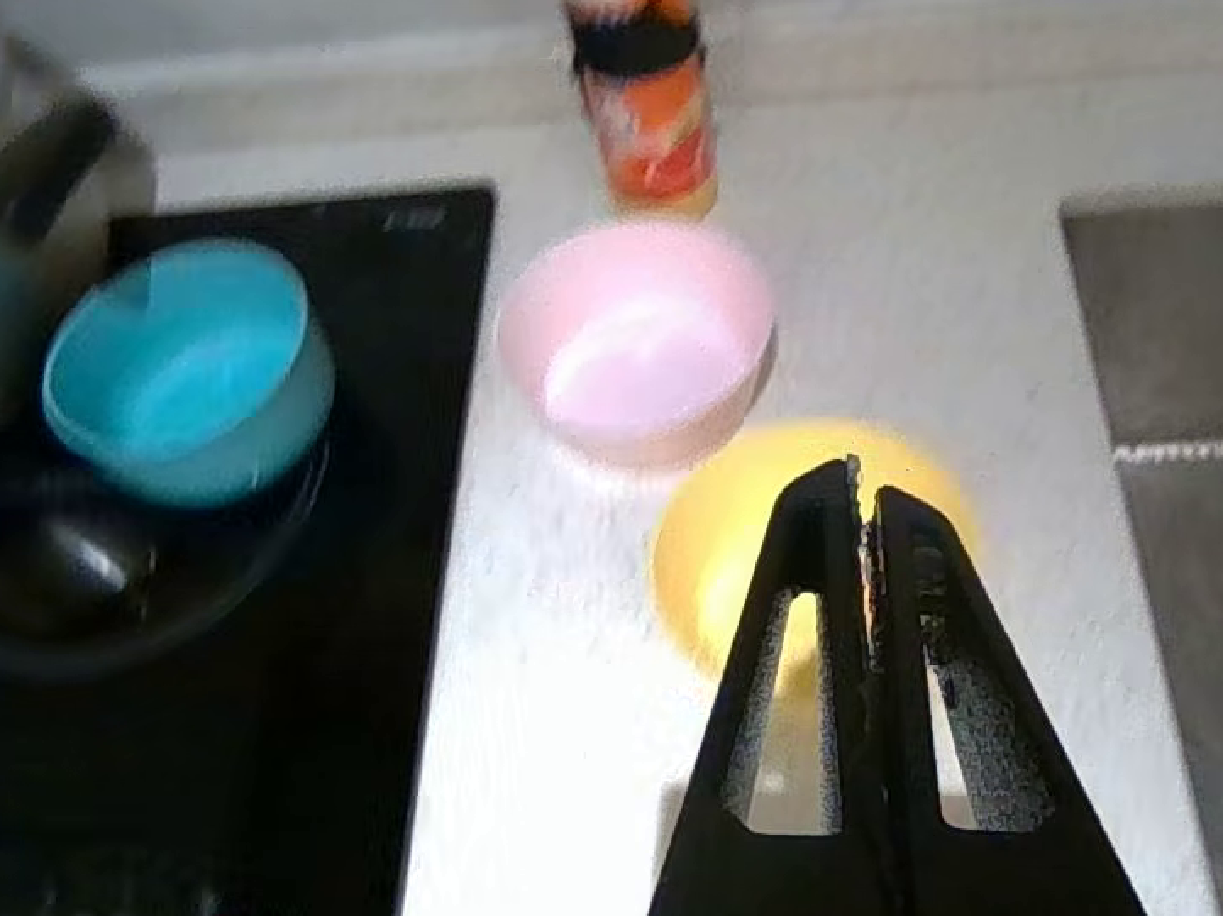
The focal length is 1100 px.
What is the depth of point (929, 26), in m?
0.565
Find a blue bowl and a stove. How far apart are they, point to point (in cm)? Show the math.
Blue bowl: pixel (185, 373), depth ≈ 50.5 cm
Stove: pixel (83, 744), depth ≈ 42.7 cm
Offset across the image ≈ 15.8 cm
Depth offset = 50.5 - 42.7 = 7.8 cm
Distance = √(offset across the image² + depth offset²) = √(15.8² + 7.8²) = 17.6 cm
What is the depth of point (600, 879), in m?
0.392
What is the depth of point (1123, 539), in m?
0.444
